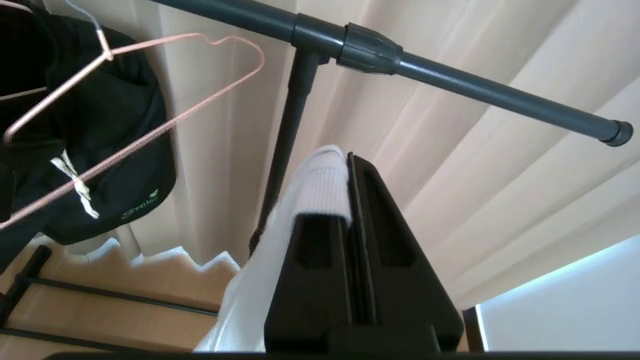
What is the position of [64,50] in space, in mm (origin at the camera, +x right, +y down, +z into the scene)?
(-321, -165, 406)

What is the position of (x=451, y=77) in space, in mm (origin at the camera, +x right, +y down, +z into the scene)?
(112, -88, 277)

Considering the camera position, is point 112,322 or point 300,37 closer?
point 300,37

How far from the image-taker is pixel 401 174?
79.0 cm

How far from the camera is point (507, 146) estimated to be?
26.33 inches

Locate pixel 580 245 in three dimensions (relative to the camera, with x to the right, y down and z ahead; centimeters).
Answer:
(72.9, 17.9, 90.7)

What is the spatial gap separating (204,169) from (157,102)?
0.328 meters

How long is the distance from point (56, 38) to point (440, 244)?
1005 millimetres

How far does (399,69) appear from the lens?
0.268 m

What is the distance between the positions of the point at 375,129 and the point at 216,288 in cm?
93.9

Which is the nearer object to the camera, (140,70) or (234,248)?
(140,70)

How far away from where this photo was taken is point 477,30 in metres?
0.494

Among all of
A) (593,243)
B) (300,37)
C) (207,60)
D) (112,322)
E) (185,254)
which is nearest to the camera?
(300,37)

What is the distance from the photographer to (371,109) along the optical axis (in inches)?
25.56

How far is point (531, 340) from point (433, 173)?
774 millimetres

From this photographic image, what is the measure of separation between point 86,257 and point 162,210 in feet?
1.470

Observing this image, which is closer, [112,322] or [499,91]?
[499,91]

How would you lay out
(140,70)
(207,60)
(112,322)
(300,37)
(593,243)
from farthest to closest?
(112,322) > (593,243) > (207,60) > (140,70) > (300,37)

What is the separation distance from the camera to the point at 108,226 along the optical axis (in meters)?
0.699

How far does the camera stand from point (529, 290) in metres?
1.144

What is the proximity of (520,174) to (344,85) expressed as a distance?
44.2cm

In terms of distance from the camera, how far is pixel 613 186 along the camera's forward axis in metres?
0.710

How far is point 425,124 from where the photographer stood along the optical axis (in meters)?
0.658
